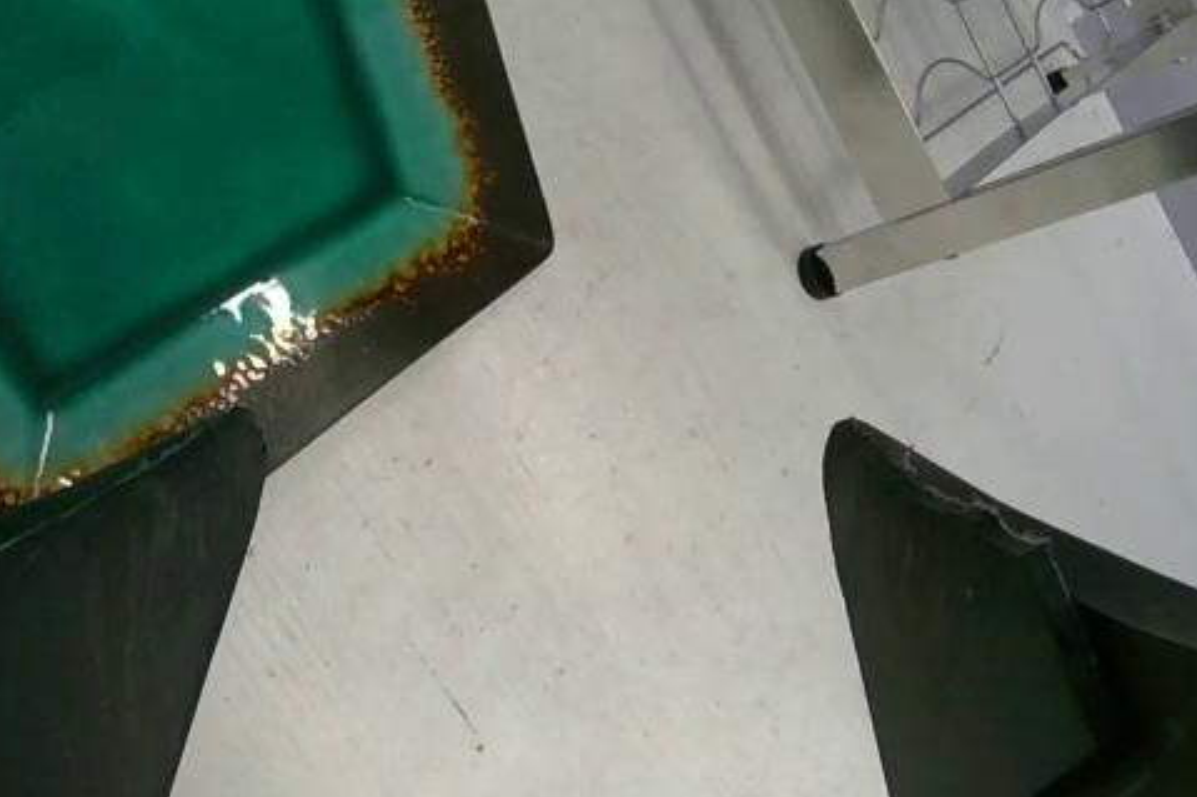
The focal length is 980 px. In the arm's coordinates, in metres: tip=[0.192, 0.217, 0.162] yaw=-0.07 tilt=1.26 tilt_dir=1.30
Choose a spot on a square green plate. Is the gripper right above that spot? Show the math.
Square green plate: at (156, 148)
Where the gripper would land: (266, 529)
Gap right in the image ≈ -0.047 m
Gap up in the image ≈ 0.087 m
Image right, in the arm's axes = (cos(yaw), sin(yaw)) = (cos(-0.07), sin(-0.07)) = (0.998, -0.070)
Image up, in the arm's axes = (-sin(yaw), cos(yaw)) = (0.070, 0.998)
Move = gap right × image right + gap up × image up = -0.047 × (0.998, -0.070) + 0.087 × (0.070, 0.998) = (-0.041, 0.090) m
Target = tip + move = (0.192, 0.217) + (-0.041, 0.090) = (0.151, 0.307) m
Length of the move = √((-0.041)² + 0.090²) = 0.099 m
Lined up (within 0.02 m)? 0.099 ≥ 0.02, so no
